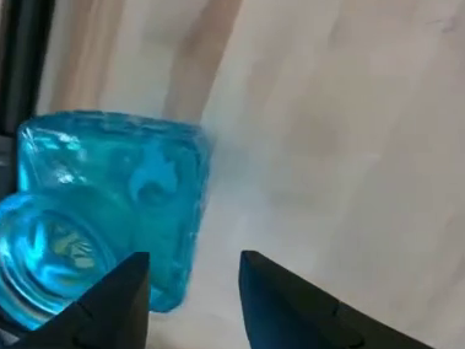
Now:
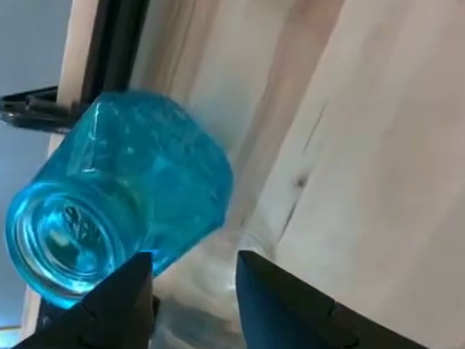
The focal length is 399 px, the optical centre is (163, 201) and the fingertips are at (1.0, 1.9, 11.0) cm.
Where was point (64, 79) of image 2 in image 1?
out of view
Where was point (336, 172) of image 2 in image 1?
[233, 198]
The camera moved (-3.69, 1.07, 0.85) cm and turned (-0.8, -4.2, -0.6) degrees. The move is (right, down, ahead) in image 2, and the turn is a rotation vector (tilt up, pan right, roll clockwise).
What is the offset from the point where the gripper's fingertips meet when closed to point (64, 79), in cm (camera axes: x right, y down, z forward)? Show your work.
In image 1: out of view, so can't triangulate
Depth ≈ 23.3 cm
Right of the camera = (x - centre x) × depth / focal length = (64 - 163) × 23.3 / 399 = -5.8 cm
Down from the camera = (y - centre y) × depth / focal length = (79 - 201) × 23.3 / 399 = -7.1 cm
Offset = (right, down, depth) - fingertips = (-5.8, -7.1, 23.3) - (1.0, 1.9, 11.0) = (-6.8, -9.0, 12.3) cm
Would closing now pinch that exact spot? no
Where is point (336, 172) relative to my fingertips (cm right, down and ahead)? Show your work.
In image 1: (233, 198)
Lens distortion: small
Corrected for the turn = (233, 198) rotated by (0.8, 4.2, 0.6) degrees = (264, 193)
Parallax in x = 264 - 336 = -72 px
Pixels from centre = 264 - 163 = 101 px
Depth = (focal length × move right - pixels from centre × move ahead) / parallax = (399 × (-3.69) - 101 × 0.85) / (-72) = (-1472.31 - 85.85) / (-72) = -1558.16 / (-72) = 21.6 cm
Right of the camera = (x - centre x) × depth / focal length = (336 - 163) × 21.6 / 399 = 9.4 cm
Down from the camera = (y - centre y) × depth / focal length = (172 - 201) × 21.6 / 399 = -1.6 cm
Offset = (right, down, depth) - fingertips = (9.4, -1.6, 21.6) - (1.0, 1.9, 11.0) = (8.4, -3.5, 10.6) cm
Would closing now pinch that exact spot? no
